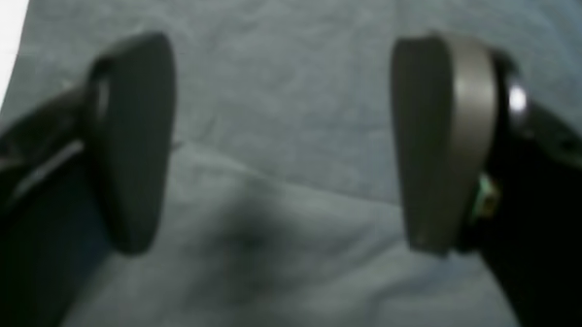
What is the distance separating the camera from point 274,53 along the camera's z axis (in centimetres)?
24.5

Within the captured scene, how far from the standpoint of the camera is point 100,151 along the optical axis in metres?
0.084

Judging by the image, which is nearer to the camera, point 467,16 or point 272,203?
point 272,203

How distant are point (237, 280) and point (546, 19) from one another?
0.995ft

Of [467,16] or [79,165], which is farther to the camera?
[467,16]

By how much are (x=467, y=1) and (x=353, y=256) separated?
0.635ft

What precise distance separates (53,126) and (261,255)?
0.466 ft

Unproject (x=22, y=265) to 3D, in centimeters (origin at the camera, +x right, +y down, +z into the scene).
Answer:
(-3.7, 1.4, 7.5)

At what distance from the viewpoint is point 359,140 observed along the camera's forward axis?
25.4 cm

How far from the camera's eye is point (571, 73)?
0.371 meters

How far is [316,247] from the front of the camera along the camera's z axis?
0.747ft

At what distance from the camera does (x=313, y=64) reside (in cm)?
25.4

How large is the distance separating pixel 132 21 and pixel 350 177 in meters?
0.118

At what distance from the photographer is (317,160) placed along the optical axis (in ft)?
0.785

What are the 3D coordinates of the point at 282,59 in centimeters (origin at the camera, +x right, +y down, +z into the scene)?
(-0.4, -4.9, 24.6)

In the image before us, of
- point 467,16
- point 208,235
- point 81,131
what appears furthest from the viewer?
point 467,16

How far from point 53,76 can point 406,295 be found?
6.85 inches

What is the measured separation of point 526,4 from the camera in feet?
1.196

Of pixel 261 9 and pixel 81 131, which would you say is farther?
pixel 261 9

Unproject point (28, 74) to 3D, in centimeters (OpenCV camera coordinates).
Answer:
(-9.7, -3.3, 19.3)

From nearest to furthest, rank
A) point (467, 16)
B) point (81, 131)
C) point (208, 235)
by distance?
point (81, 131), point (208, 235), point (467, 16)

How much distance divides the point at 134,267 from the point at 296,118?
9.4 centimetres

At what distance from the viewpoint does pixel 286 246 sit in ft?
0.725
